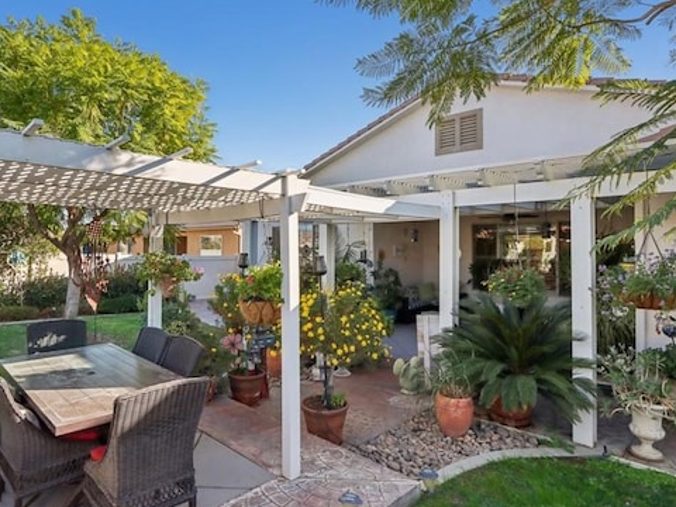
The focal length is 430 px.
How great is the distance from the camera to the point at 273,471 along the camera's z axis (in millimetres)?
4143

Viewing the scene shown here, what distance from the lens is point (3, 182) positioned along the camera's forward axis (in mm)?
3545

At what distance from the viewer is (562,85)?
3.27 m

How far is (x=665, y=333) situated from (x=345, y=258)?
738 cm

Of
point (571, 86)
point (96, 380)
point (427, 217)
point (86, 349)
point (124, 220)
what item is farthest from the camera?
point (124, 220)

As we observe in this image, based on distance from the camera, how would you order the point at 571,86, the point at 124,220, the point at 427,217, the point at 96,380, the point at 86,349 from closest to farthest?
the point at 571,86 < the point at 96,380 < the point at 86,349 < the point at 427,217 < the point at 124,220

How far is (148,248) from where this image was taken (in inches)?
238

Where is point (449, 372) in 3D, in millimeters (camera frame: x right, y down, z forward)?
(1338, 1443, 5491)

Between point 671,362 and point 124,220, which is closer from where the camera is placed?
point 671,362

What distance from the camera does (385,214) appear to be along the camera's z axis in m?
5.78

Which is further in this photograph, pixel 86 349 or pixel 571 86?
pixel 86 349

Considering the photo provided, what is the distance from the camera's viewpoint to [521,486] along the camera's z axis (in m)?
4.27

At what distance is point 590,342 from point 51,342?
6538mm

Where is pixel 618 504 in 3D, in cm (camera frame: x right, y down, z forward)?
(241, 217, 410)

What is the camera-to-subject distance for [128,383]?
3837 mm

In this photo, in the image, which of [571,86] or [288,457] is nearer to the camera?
[571,86]

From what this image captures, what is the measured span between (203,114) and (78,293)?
572 centimetres

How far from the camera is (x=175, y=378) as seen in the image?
4.07 meters

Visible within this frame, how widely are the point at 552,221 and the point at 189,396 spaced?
9040mm

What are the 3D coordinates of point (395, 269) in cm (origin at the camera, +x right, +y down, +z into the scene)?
(155, 44, 1238)

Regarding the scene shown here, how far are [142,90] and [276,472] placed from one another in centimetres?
830

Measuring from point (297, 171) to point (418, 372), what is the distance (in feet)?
12.0

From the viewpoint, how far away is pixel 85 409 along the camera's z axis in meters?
3.21
